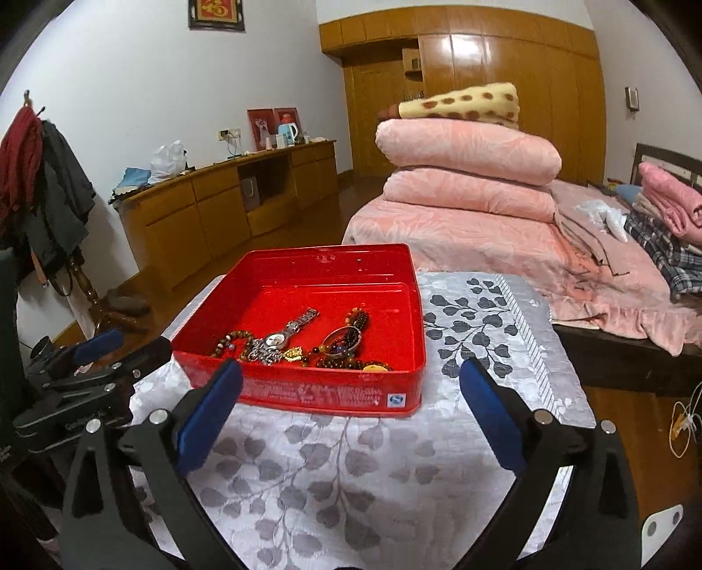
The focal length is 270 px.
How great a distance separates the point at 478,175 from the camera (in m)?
0.774

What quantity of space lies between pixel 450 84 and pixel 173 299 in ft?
11.052

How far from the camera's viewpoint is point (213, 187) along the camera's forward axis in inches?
58.80

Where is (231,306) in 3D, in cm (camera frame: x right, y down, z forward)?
(-16.8, 2.6, 34.7)

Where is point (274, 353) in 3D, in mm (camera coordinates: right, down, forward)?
(-90, 76, 298)

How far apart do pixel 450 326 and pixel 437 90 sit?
323.1 cm

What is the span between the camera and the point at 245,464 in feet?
0.613

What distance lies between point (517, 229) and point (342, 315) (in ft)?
2.188

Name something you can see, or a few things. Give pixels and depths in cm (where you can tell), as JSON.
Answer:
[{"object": "multicoloured bead bracelet", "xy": [346, 361]}, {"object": "cloth-covered table", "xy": [351, 473], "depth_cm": 18.1}]

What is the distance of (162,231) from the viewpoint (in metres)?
1.245

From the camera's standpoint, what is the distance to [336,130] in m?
3.327

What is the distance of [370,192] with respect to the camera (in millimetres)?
2908

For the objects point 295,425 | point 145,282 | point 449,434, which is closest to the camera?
point 449,434

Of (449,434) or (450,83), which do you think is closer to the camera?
(449,434)

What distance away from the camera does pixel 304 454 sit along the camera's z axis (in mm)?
198

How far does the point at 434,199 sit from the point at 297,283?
24.95 inches

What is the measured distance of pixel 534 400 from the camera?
207 mm

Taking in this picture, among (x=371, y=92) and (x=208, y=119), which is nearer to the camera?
(x=208, y=119)
